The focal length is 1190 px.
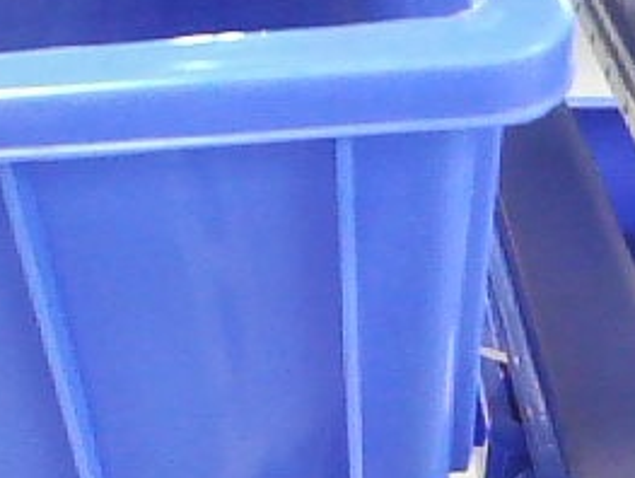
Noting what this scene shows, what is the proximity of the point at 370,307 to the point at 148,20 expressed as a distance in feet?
1.27

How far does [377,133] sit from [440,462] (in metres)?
0.11

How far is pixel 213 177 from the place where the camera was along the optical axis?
0.779 feet

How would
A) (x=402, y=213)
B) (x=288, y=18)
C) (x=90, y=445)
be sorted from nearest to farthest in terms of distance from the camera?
1. (x=402, y=213)
2. (x=90, y=445)
3. (x=288, y=18)

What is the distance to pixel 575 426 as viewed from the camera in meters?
0.35

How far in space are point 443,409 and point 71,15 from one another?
1.347 ft

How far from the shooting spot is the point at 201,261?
25.3 cm

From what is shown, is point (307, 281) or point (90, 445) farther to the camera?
point (90, 445)

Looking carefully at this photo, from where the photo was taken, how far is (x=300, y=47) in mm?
222

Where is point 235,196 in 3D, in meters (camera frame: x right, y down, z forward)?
(-0.017, -0.009, 0.241)

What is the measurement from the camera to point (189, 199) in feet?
0.79

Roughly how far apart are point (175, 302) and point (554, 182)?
0.751ft

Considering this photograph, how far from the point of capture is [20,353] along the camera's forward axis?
0.867 ft

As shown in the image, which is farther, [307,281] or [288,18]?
[288,18]

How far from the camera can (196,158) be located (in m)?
0.23

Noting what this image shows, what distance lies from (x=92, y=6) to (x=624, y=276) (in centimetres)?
34.7

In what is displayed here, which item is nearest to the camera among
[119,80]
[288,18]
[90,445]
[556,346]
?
[119,80]

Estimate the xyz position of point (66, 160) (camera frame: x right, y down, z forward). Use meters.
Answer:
(-0.049, -0.016, 0.231)

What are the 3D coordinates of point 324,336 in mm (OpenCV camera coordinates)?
(2, 22, 269)

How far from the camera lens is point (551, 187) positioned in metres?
0.45

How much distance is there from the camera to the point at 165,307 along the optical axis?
26.1 centimetres

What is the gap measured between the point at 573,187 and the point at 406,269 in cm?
20.7

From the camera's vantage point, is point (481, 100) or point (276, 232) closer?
point (481, 100)
